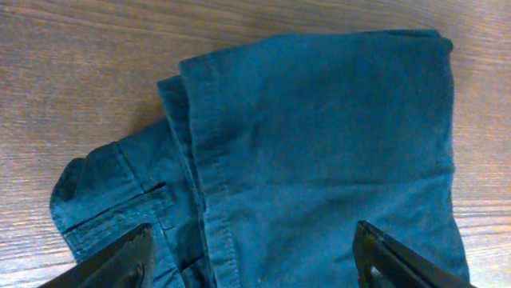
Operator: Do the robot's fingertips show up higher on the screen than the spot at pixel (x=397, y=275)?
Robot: yes
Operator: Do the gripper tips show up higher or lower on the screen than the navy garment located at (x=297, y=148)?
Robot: lower
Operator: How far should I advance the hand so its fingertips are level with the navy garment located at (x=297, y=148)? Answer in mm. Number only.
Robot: 102
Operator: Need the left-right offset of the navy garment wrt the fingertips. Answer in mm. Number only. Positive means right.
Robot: 31
